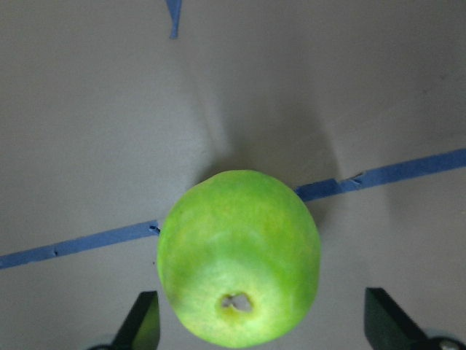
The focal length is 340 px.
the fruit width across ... 74 millimetres.
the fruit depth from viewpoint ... 134 millimetres.
